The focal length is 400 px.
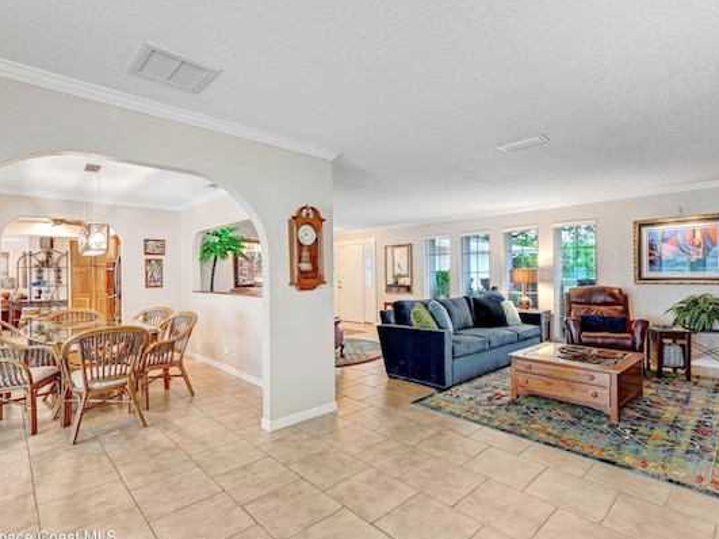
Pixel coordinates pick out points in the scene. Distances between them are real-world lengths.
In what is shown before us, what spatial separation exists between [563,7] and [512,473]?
2558 millimetres

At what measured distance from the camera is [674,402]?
12.2ft

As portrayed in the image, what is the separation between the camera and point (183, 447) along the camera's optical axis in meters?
3.00

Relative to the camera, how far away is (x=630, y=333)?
4.96 metres

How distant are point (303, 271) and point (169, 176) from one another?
81.7 inches

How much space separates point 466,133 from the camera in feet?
10.9

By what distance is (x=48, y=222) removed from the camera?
25.8ft

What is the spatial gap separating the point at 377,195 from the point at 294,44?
3.87 m

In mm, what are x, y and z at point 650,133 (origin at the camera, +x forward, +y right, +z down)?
(3326, 2429, -1133)

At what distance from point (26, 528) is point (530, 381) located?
3750mm

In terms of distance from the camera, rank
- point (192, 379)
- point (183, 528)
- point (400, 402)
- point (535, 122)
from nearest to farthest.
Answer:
point (183, 528) < point (535, 122) < point (400, 402) < point (192, 379)

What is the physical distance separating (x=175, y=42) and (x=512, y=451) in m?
3.23

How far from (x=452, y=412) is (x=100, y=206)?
5.54m

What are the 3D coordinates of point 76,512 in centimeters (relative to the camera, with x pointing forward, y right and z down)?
(220, -154, 133)

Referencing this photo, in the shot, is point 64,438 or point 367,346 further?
point 367,346

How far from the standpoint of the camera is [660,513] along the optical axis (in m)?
2.07

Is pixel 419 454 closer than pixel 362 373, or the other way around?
pixel 419 454

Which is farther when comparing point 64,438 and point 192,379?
point 192,379

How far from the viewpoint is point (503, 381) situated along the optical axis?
455 cm

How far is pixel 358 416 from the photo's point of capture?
3575mm

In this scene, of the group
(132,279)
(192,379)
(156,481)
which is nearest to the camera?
(156,481)

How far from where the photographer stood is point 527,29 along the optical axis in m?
1.90

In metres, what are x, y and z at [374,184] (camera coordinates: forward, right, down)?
(5.17, 0.19, -1.08)
